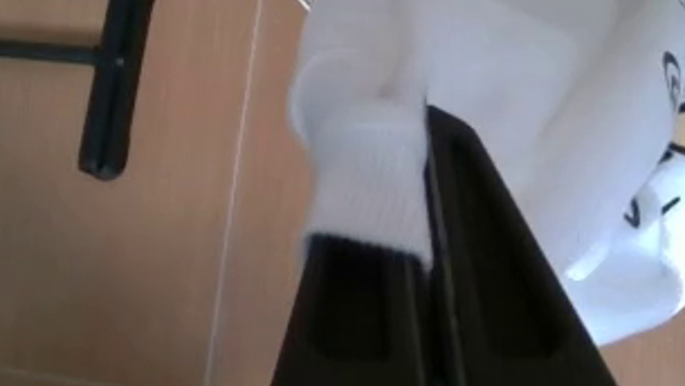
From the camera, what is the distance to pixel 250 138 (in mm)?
759

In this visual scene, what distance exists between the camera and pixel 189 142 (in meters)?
0.77

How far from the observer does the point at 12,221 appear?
0.79 m

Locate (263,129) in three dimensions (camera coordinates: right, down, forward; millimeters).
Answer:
(-80, -66, 757)

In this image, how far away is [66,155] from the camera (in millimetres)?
789

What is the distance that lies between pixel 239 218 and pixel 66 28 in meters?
0.30

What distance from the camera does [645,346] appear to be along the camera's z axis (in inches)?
26.33

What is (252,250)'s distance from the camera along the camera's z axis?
2.437 feet

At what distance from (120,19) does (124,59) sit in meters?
0.04

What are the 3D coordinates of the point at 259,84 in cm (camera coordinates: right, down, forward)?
(-8.5, -11.4, 76.4)

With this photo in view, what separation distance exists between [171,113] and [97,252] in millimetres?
164

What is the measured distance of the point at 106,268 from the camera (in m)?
0.77

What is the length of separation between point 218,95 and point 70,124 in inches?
6.61

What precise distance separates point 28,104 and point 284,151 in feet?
0.97

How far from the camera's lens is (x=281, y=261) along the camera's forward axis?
28.95 inches

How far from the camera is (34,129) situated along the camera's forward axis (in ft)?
2.62

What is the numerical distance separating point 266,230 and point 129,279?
0.15 m

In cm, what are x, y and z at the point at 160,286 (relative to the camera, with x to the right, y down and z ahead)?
(-18.4, 9.5, 75.4)
